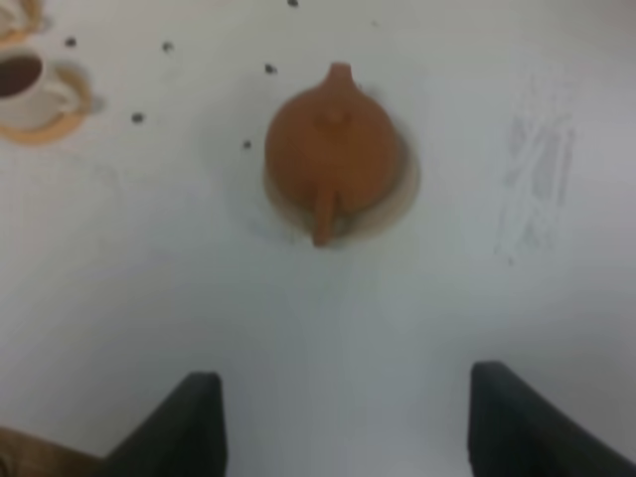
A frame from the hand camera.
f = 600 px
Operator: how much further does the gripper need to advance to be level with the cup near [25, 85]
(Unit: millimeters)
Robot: approx. 331mm
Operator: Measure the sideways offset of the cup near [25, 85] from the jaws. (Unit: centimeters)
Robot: 20.5cm left
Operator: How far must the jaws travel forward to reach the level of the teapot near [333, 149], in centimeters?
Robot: approx. 25.7cm
